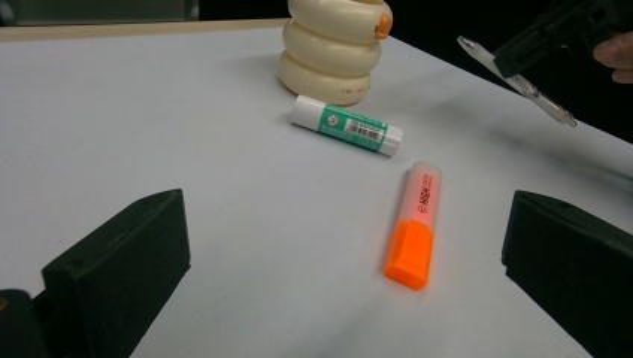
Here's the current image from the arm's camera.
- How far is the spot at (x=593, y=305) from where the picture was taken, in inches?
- 2.6 inches
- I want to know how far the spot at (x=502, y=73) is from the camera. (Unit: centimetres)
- 30.7 centimetres
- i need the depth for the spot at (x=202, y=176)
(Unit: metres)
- 0.221 metres
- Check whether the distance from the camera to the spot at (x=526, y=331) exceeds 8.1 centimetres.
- yes
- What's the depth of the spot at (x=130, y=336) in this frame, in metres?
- 0.062 metres
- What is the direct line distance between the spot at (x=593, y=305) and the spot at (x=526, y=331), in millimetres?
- 148 millimetres
